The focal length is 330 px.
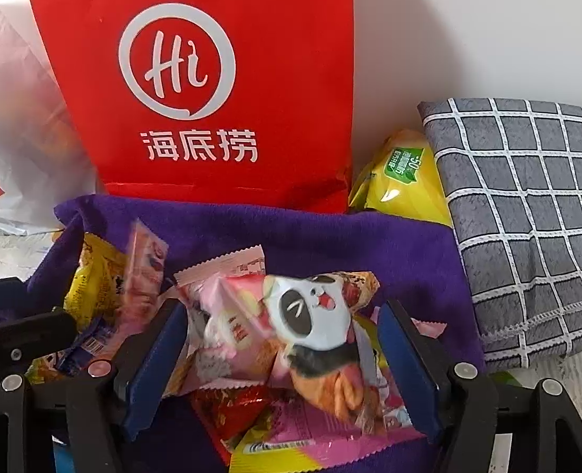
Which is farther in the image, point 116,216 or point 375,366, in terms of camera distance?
point 116,216

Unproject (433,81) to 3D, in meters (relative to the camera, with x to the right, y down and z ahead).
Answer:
(0.139, -0.147, 0.265)

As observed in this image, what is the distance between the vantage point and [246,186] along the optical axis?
9.67 inches

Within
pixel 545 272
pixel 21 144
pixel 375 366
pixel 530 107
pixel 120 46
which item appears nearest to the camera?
pixel 375 366

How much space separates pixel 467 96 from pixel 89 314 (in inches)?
14.81

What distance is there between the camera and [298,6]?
5.67 inches

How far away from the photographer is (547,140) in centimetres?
22.7

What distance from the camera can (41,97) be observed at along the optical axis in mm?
219

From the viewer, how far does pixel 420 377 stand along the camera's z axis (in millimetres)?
76

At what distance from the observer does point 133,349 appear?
0.083 meters

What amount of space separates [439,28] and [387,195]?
6.56 inches

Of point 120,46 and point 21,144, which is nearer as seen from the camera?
point 120,46

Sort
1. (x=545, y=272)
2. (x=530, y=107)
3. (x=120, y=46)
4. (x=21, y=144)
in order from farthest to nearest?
(x=530, y=107) → (x=21, y=144) → (x=545, y=272) → (x=120, y=46)

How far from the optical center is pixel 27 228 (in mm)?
291

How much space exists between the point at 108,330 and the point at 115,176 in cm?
14.6

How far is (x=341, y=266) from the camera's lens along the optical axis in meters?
0.245

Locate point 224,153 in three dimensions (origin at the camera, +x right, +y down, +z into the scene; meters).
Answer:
(-0.048, -0.060, 0.224)

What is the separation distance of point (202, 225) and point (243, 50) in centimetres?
14.7

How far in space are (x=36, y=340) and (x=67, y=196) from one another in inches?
8.63

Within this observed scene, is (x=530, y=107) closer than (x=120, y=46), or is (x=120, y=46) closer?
(x=120, y=46)

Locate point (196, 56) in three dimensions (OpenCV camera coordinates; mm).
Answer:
(-57, -109, 169)

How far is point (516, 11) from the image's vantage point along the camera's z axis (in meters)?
0.193

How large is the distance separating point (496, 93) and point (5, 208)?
20.71 inches
